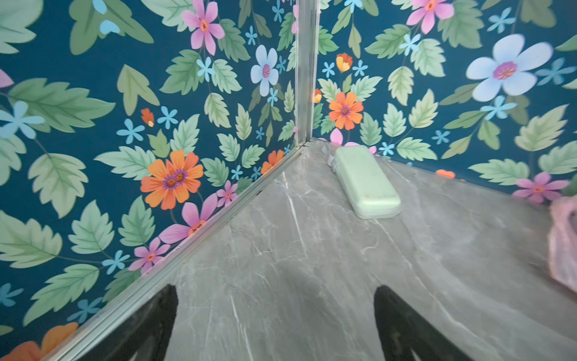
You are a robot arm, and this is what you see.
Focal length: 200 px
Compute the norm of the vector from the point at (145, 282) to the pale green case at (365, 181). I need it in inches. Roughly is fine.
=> 16 in
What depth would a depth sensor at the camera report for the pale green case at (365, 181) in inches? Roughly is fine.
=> 14 in
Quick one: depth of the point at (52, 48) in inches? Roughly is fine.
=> 8 in
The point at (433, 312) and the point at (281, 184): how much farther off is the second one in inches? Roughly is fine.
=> 7 in
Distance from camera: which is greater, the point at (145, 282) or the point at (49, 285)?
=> the point at (145, 282)
